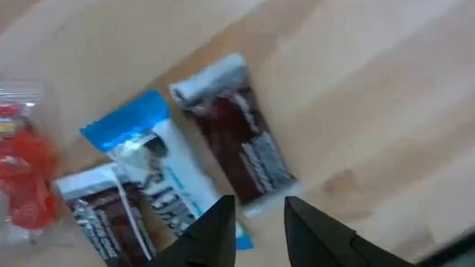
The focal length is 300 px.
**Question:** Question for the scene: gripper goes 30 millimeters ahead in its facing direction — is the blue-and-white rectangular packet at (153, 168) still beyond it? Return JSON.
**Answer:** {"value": false}

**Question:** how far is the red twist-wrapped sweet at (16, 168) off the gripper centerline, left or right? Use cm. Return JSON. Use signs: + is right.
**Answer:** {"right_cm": -10.0}

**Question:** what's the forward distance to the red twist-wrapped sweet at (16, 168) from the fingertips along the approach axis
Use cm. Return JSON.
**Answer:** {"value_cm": 1.6}

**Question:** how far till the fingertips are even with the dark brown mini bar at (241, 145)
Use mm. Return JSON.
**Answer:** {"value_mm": 29}

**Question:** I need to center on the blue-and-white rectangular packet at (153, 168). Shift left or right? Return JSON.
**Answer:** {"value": "left"}

